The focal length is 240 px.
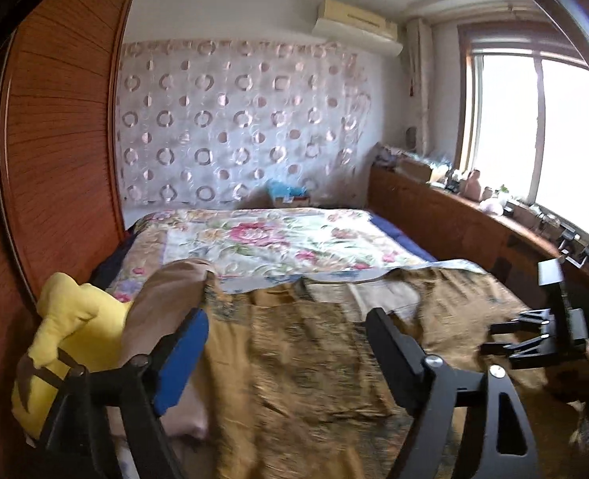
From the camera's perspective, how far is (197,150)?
5.833ft

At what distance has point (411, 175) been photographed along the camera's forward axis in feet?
5.931

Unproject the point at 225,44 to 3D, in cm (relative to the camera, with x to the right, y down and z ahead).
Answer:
(-53.3, -159.4, 144.9)

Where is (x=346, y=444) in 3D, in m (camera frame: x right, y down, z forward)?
(0.046, 0.172, 0.148)

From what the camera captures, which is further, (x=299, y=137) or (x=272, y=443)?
(x=299, y=137)

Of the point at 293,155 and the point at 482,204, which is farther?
the point at 293,155

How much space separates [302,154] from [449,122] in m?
1.400

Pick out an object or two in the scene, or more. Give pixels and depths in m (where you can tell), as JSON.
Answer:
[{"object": "bed", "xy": [261, 237], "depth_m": 1.156}, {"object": "yellow plush toy", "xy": [67, 332]}, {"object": "beige pillow", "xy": [162, 300], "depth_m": 0.257}]

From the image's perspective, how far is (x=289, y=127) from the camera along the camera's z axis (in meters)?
1.926

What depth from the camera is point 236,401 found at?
0.168 m

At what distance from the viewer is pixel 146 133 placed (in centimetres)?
157.0

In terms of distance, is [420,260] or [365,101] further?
[365,101]

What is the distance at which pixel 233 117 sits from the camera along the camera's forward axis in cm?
175.4

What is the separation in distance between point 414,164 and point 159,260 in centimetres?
189.9

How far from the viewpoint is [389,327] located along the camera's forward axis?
8.8 centimetres

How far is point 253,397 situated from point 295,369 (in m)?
0.056

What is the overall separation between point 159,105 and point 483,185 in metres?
2.566

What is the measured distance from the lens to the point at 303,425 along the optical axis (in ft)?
0.537
